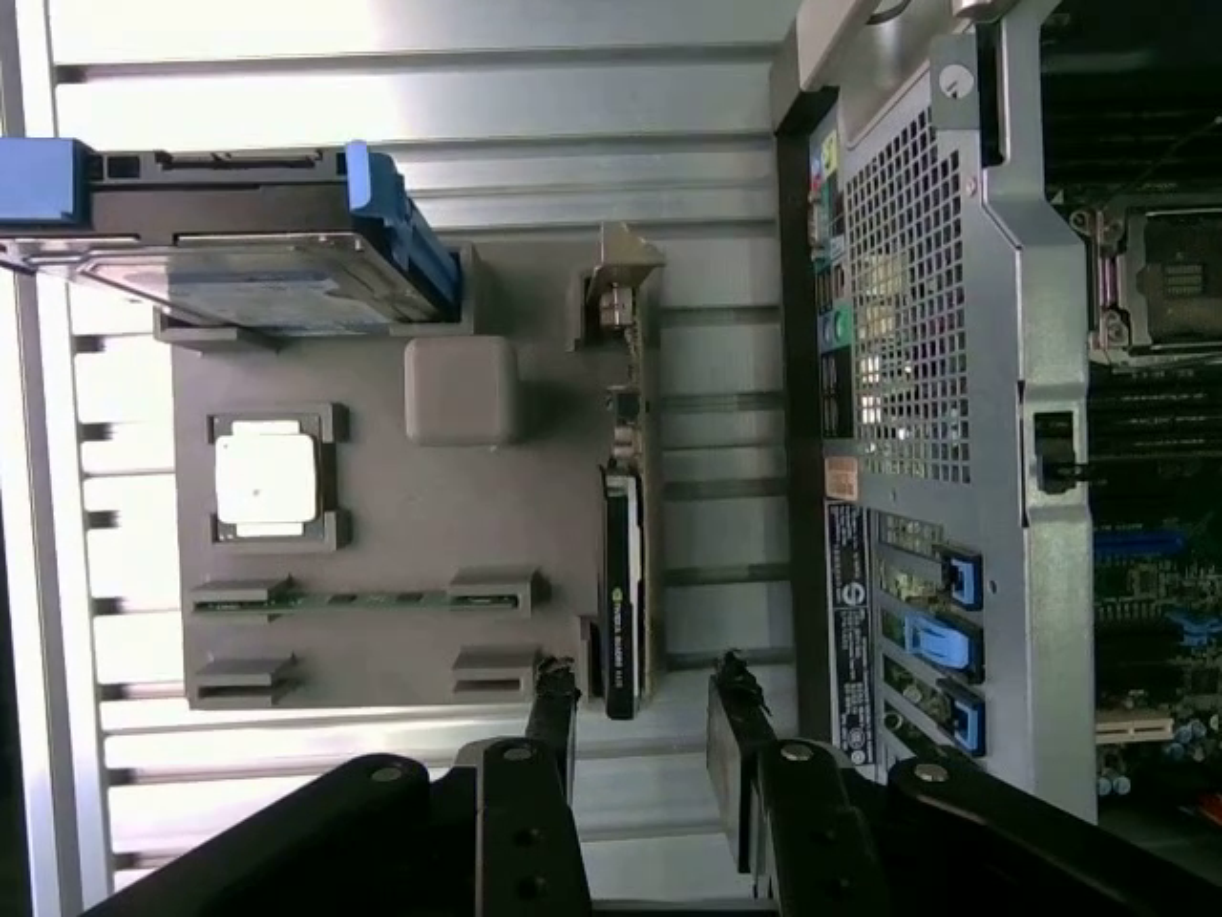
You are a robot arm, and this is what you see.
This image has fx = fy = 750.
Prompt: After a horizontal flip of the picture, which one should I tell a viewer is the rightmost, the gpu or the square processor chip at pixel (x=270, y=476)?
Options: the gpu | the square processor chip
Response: the square processor chip

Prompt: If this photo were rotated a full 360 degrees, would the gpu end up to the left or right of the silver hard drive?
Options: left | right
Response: right

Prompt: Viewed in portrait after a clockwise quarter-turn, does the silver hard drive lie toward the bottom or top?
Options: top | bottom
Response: top

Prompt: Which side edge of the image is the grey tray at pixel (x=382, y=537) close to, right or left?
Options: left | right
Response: left

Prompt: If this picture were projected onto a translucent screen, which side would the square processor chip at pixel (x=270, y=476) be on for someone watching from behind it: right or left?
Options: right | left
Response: right

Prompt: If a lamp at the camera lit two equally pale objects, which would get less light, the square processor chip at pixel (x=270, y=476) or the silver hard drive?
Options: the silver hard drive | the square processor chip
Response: the square processor chip

